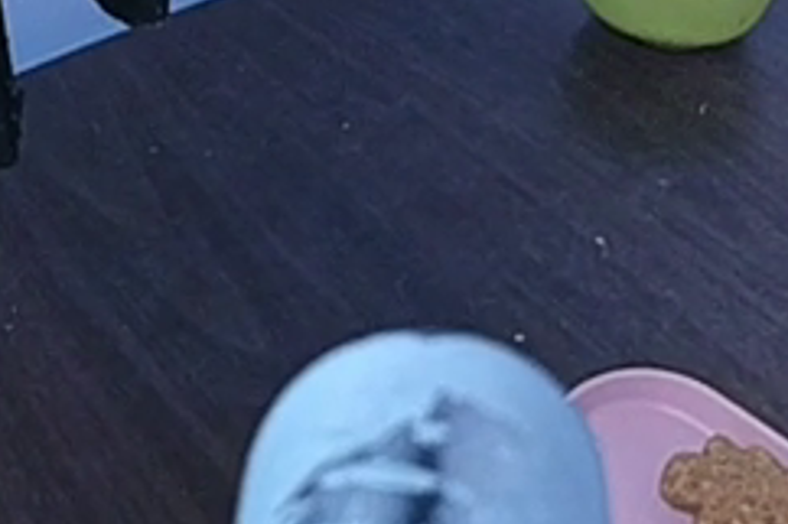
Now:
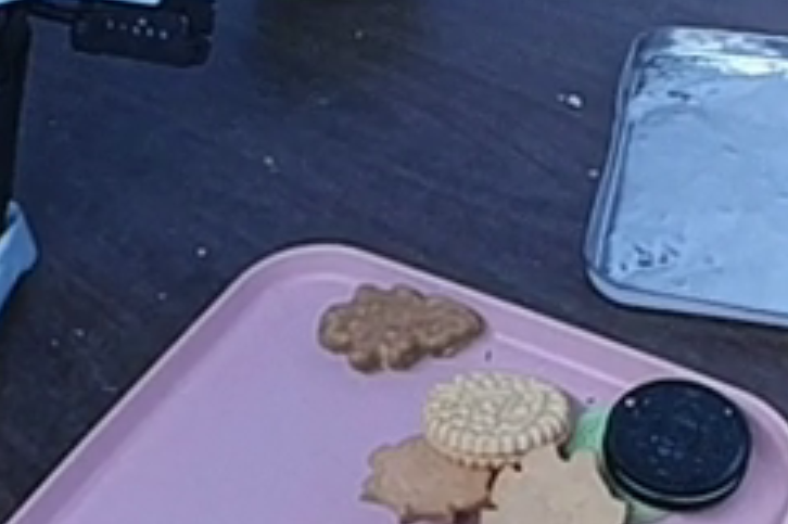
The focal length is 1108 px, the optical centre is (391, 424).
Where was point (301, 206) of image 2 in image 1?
[636, 309]
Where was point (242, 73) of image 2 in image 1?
[572, 122]
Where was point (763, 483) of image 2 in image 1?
out of view
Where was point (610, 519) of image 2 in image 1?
out of view
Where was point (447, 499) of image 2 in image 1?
out of view
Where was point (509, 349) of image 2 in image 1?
out of view
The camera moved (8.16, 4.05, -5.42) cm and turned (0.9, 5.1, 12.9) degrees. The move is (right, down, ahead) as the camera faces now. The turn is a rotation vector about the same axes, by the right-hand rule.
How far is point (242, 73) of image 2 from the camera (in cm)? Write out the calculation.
Same point in image 1: (572, 122)
Lens distortion: too large to triangulate
Estimated depth ≈ 53.5 cm
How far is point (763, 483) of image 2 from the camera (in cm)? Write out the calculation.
Same point in image 1: out of view, so can't triangulate
Estimated depth ≈ 33.9 cm
